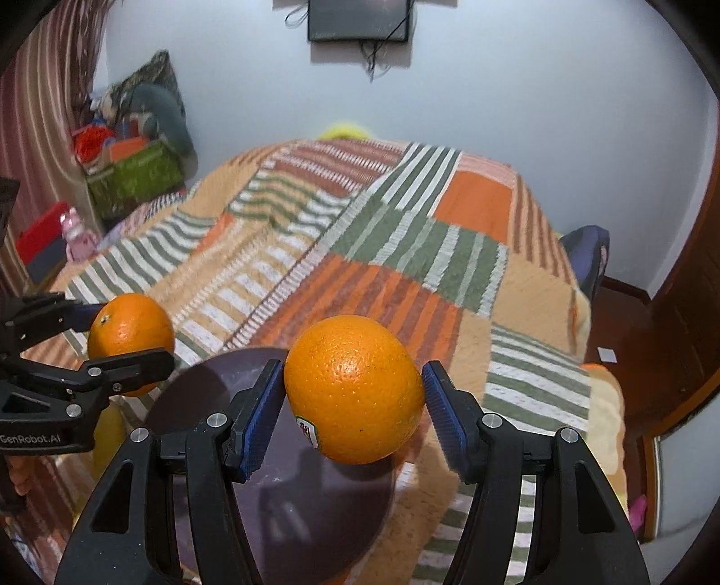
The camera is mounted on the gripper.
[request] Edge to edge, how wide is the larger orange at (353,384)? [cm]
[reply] 5.1 cm
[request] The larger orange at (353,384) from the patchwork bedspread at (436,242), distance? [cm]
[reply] 27.1 cm
